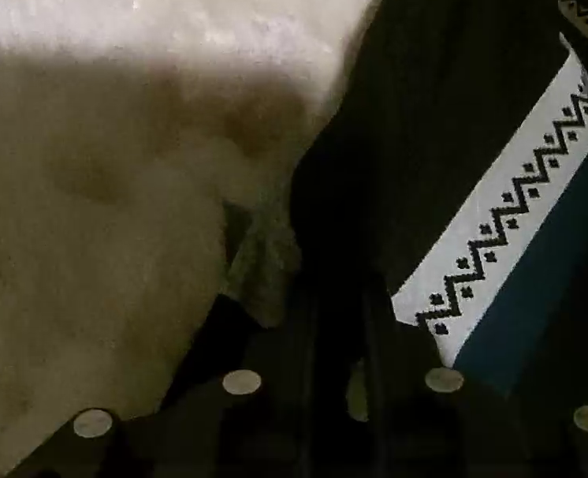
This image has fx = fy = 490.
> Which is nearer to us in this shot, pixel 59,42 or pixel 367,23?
Pixel 59,42.
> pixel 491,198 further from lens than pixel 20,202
Yes.
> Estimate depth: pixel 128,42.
Approx. 119 millimeters.
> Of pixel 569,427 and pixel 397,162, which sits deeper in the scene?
Pixel 397,162.
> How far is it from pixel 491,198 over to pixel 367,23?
Approx. 75 millimeters.
